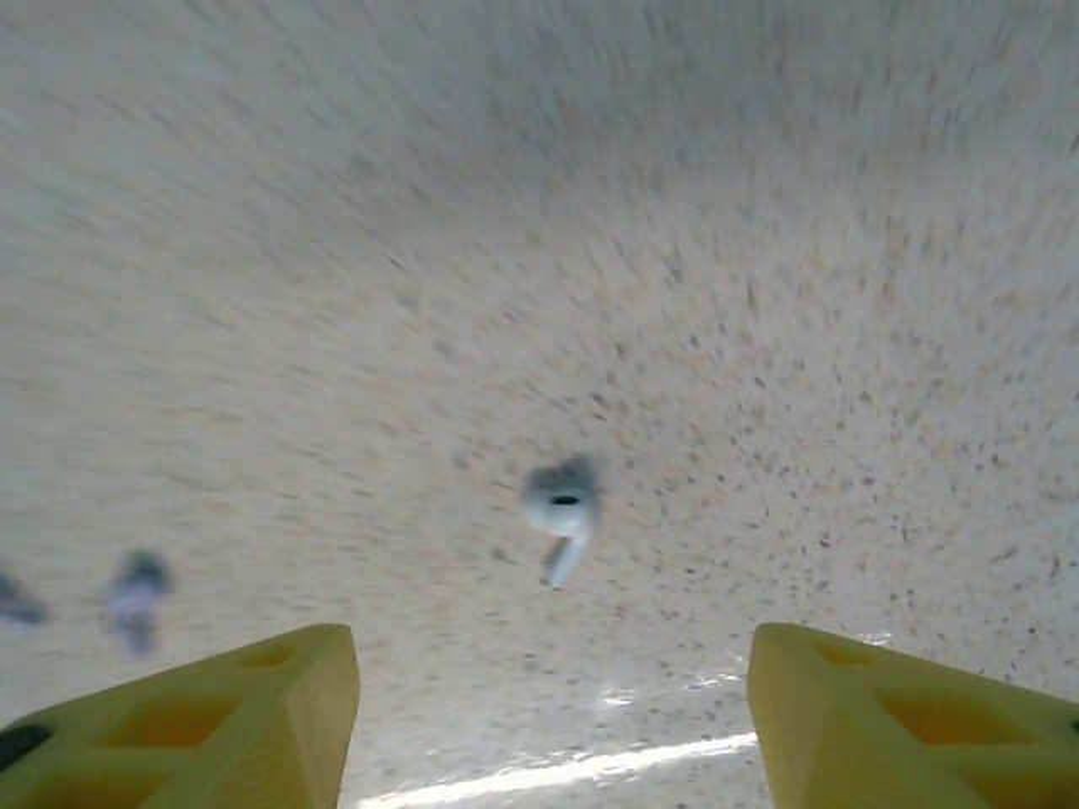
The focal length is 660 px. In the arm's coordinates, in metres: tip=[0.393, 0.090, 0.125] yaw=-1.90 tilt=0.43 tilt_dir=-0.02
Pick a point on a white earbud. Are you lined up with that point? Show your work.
White earbud: at (560, 508)
Going straight down, the gripper lands at: (597, 507)
Offset right in the picture ≈ -0.011 m
Offset up in the picture ≈ 0.001 m
Picture right, in the arm's axes = (cos(yaw), sin(yaw)) = (cos(-1.90), sin(-1.90)) = (-0.323, -0.946)
Picture up, in the arm's axes = (-sin(yaw), cos(yaw)) = (0.946, -0.323)
Move = offset right × picture right + offset up × picture up = -0.011 × (-0.323, -0.946) + 0.001 × (0.946, -0.323) = (0.004, 0.010) m
Target = tip + move = (0.393, 0.090) + (0.004, 0.010) = (0.397, 0.100) m
Distance to move = √(0.004² + 0.010²) = 0.011 m
Lined up (within 0.02 m)? 0.011 < 0.02, so yes
